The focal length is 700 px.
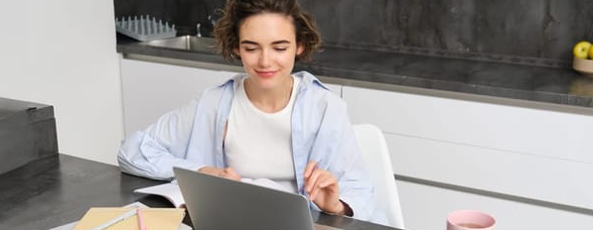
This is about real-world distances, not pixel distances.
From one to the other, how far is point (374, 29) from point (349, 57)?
28 cm

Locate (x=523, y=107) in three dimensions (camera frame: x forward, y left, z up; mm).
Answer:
(2270, -747, 25)

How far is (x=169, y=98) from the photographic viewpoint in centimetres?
299

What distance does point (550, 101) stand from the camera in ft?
7.22

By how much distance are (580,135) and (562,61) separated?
0.61 m

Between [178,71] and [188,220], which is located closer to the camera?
[188,220]

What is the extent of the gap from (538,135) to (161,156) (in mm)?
1280

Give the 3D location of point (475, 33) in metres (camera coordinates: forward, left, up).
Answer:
(2.85, -0.74, 0.34)

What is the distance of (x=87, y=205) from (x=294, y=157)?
49 cm

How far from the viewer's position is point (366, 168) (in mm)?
1607

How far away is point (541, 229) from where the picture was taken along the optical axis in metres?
2.33

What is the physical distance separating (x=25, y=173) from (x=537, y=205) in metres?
1.62

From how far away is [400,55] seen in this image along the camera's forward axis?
2.98 m

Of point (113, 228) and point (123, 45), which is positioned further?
point (123, 45)

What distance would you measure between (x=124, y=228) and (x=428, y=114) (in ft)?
4.72

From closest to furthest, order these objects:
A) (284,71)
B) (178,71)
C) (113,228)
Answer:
1. (113,228)
2. (284,71)
3. (178,71)

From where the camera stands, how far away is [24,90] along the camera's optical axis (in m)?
2.59

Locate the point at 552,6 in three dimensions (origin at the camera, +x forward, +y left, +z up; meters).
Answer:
(2.67, -0.99, 0.42)

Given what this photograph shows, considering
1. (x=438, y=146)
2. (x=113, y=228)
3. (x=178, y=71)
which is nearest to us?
(x=113, y=228)

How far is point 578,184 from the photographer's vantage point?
2203mm

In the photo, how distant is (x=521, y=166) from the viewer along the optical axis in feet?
7.51

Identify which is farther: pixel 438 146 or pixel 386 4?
pixel 386 4

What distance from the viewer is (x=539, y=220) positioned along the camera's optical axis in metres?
2.32
